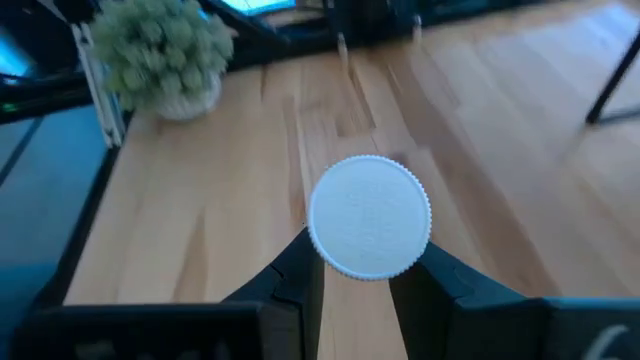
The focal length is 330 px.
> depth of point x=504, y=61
About 15.7 in from the camera.
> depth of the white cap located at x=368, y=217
About 2.6 in from the camera.
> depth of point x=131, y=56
About 12.5 in from the camera.
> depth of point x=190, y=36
About 13.1 in from the camera.
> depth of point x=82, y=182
About 15.0 in from the camera.
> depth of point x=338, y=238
About 2.6 in from the camera.
